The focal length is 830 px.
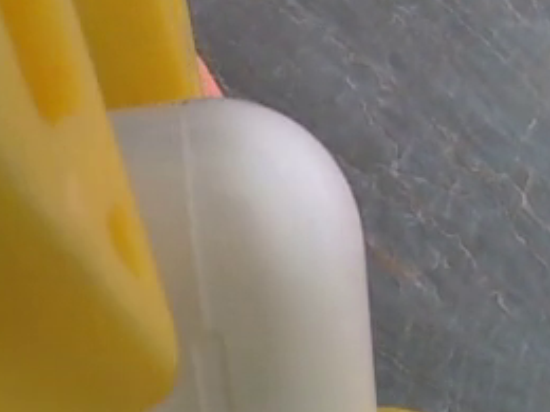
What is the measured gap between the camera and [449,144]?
0.47m

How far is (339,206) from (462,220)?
38.3 cm

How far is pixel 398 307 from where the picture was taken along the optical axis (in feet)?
1.35

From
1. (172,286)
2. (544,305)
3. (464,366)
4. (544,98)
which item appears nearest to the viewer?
(172,286)

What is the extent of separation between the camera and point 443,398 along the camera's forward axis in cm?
40.0

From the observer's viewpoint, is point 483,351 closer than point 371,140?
Yes

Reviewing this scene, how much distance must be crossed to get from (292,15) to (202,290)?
0.41 metres

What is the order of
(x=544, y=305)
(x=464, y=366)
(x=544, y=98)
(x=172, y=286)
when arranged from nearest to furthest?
1. (x=172, y=286)
2. (x=464, y=366)
3. (x=544, y=305)
4. (x=544, y=98)

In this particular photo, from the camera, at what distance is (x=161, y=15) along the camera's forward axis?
108 millimetres

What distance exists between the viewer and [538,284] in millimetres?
452

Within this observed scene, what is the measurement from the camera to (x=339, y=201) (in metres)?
0.08

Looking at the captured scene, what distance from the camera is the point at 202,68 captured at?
399mm

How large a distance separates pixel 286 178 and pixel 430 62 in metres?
0.43

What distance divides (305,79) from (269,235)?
38.2cm

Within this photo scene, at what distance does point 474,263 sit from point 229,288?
0.38 metres

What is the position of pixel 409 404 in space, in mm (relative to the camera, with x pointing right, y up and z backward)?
(60, -89, -390)

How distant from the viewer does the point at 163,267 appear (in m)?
0.07

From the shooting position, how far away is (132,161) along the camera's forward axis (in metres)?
0.07

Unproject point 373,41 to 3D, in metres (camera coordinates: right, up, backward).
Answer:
(0.056, 0.096, -0.482)

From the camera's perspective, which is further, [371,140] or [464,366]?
[371,140]

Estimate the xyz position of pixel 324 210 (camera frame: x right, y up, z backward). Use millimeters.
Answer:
(4, 0, -76)

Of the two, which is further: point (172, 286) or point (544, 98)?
point (544, 98)
